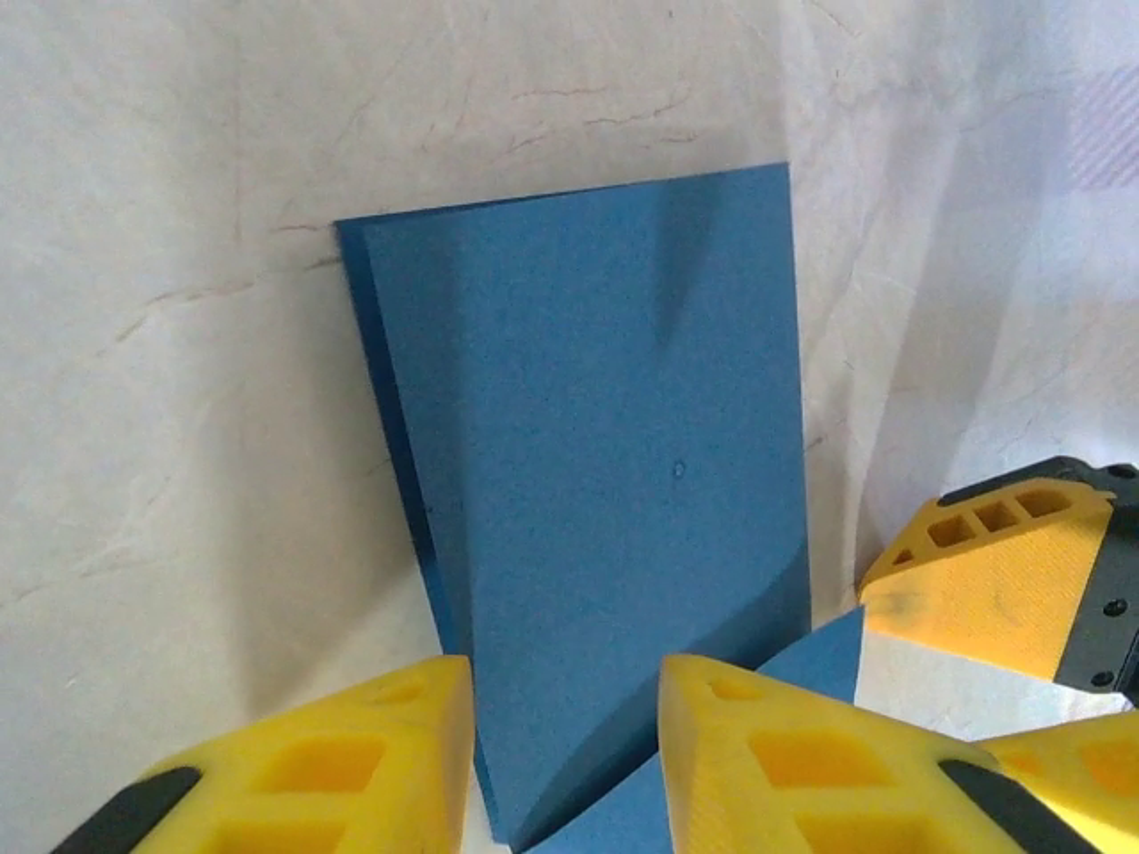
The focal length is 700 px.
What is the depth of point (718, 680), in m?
0.081
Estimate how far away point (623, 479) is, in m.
0.114
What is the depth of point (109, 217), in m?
0.071
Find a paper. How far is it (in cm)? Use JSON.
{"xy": [604, 481], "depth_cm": 11.1}
